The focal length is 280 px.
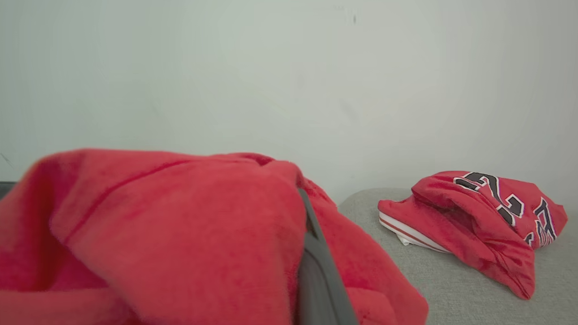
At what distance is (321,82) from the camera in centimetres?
55.4

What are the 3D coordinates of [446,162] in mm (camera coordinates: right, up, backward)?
(338, 0, -588)

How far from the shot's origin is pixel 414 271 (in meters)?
0.30

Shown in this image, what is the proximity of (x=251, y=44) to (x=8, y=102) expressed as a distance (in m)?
0.64

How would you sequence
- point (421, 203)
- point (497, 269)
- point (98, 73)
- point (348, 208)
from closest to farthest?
point (497, 269), point (421, 203), point (348, 208), point (98, 73)

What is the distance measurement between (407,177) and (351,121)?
182 millimetres

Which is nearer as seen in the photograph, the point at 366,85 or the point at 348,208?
the point at 348,208

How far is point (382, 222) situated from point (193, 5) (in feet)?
1.66

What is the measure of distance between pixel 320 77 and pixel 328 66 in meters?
0.02

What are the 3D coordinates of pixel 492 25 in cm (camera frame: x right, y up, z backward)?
(35.1, 23.7, -47.3)

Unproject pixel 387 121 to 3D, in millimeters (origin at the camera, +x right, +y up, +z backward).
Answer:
(199, 84, -567)

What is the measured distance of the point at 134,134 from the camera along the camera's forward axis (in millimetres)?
655

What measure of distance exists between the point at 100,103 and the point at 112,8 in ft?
0.69

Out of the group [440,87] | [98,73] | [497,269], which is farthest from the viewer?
[98,73]

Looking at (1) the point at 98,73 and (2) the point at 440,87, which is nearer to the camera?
(2) the point at 440,87

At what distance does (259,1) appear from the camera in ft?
1.67

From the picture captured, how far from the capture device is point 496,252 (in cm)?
27.7

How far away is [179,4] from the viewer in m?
0.53

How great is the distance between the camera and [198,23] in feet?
1.76

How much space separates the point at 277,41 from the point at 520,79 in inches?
17.92

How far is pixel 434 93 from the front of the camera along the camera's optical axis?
534mm

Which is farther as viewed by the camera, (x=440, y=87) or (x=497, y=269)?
(x=440, y=87)

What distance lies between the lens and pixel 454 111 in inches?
21.36
